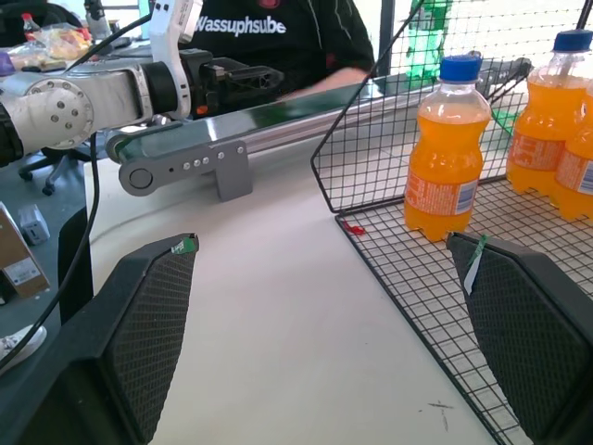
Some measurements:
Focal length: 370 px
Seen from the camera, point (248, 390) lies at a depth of 23.4 cm.
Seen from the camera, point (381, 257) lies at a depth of 33.0 cm.
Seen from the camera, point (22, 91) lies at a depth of 28.1 cm.
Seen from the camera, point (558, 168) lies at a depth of 34.7 cm.
